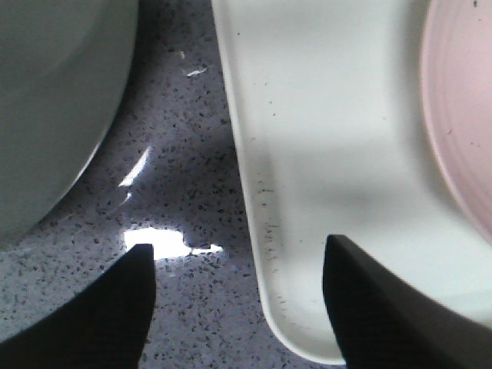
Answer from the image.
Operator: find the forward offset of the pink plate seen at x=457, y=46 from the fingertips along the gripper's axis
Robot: I'd say 0.078 m.
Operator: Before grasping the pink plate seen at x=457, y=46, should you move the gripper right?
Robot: Yep
